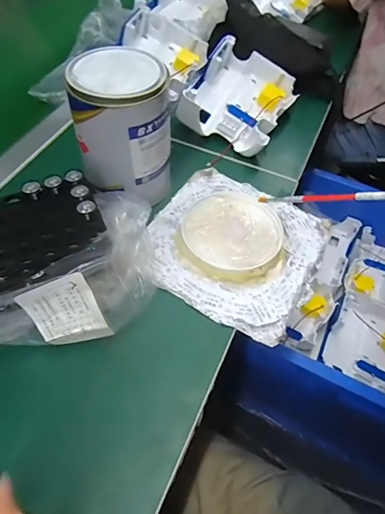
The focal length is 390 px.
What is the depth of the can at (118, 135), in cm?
44.7
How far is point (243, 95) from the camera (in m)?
0.55
